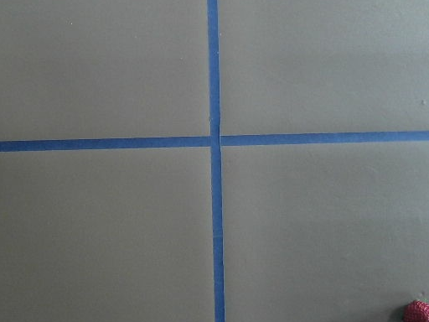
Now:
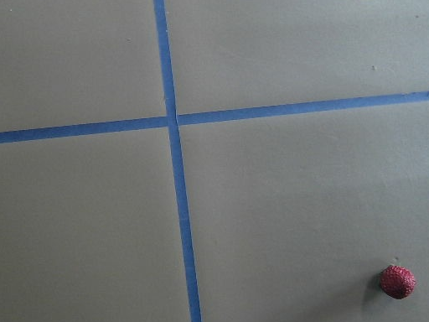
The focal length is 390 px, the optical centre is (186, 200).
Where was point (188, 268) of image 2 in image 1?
[217, 283]
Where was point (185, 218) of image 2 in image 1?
[219, 235]
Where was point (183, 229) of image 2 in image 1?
[216, 245]
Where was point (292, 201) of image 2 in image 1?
[325, 228]
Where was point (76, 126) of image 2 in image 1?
[124, 139]
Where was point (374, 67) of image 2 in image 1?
[423, 102]
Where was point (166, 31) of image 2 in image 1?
[217, 53]
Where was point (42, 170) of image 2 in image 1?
[89, 178]
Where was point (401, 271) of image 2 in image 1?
[426, 308]
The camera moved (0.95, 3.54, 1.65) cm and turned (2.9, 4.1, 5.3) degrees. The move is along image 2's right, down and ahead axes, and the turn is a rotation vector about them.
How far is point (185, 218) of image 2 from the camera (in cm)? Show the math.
In image 1: (219, 235)
Lens distortion: small
With the camera's turn undone = (219, 235) rotated by (-2.9, -4.1, -5.3) degrees = (195, 253)
Disparity in y = 253 − 218 = 35 px
Pixels from centre = 253 − 200 = 53 px
Depth = (focal length × move down − pixels from centre × move ahead) / disparity = (390 × 3.54 − 53 × 1.65) / 35 = (1380.6 − 87.45) / 35 = 1293.15 / 35 = 36.9 cm
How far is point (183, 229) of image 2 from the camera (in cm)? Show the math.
In image 1: (216, 245)
Lens distortion: small
With the camera's turn undone = (216, 245) rotated by (-2.9, -4.1, -5.3) degrees = (193, 263)
Disparity in y = 263 − 229 = 34 px
Pixels from centre = 263 − 200 = 63 px
Depth = (focal length × move down − pixels from centre × move ahead) / disparity = (390 × 3.54 − 63 × 1.65) / 34 = (1380.6 − 103.95) / 34 = 1276.65 / 34 = 37.5 cm
